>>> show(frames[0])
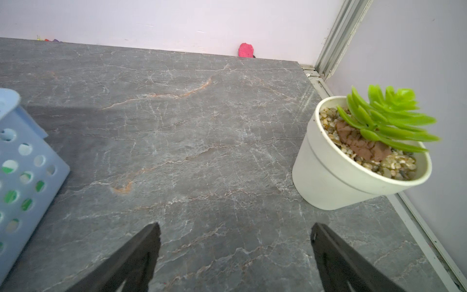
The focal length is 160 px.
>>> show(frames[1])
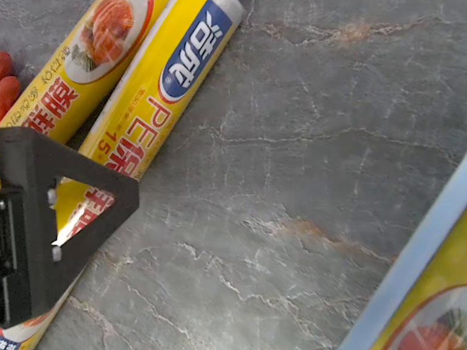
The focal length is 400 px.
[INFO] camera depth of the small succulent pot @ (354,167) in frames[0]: 119 mm
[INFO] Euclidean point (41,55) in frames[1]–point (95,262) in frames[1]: 159 mm
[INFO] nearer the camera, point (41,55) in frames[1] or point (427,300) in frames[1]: Point (427,300) in frames[1]
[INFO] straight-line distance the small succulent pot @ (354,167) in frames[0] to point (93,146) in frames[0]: 267 mm
